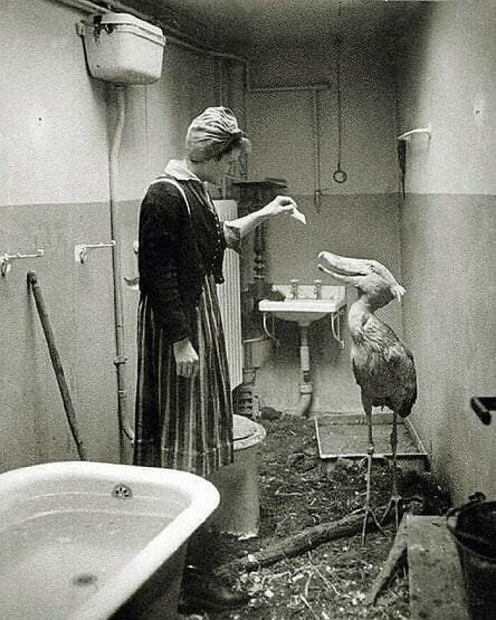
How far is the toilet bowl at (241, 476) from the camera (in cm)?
204.9
